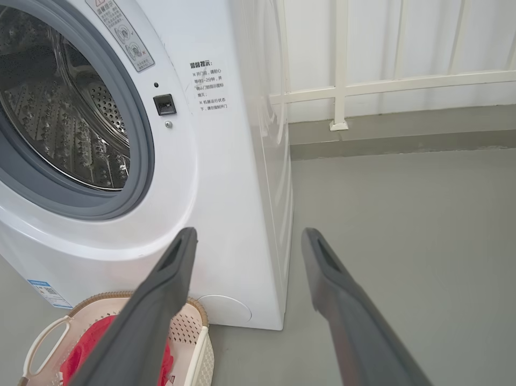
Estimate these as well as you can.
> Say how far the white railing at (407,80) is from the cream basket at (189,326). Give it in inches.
47 in
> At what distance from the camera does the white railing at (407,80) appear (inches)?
44 in
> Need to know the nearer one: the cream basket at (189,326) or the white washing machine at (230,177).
the white washing machine
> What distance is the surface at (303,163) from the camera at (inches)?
47 in
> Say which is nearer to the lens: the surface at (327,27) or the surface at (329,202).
the surface at (329,202)
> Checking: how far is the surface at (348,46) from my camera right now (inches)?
44 in
